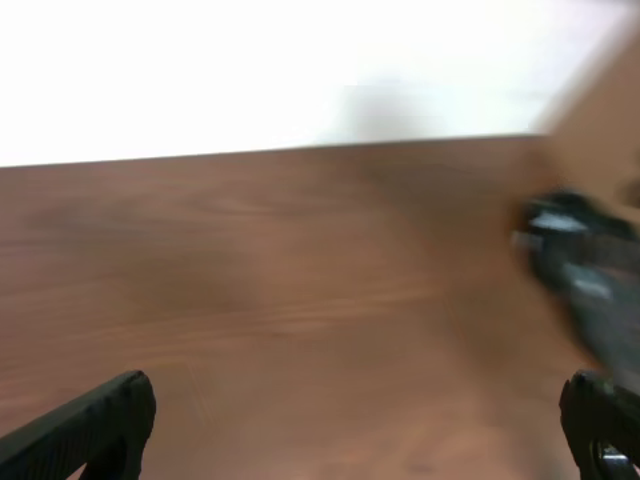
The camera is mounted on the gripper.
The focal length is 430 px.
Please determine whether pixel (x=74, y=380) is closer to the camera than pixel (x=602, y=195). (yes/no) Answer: yes
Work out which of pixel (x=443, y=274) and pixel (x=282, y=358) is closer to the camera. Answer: pixel (x=282, y=358)
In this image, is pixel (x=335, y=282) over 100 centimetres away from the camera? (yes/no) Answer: no
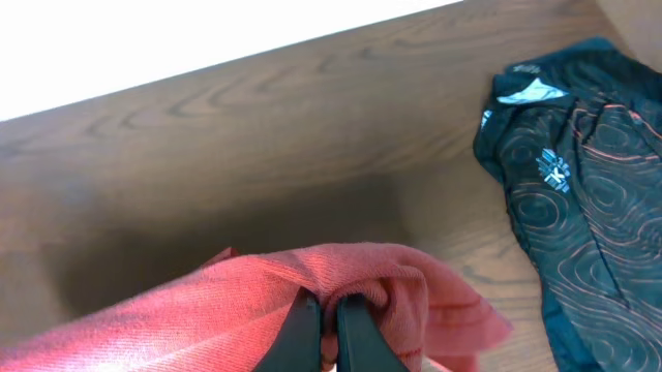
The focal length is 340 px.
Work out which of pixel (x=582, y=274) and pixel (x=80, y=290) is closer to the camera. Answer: pixel (x=582, y=274)
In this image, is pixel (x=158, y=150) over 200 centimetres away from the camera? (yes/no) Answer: no
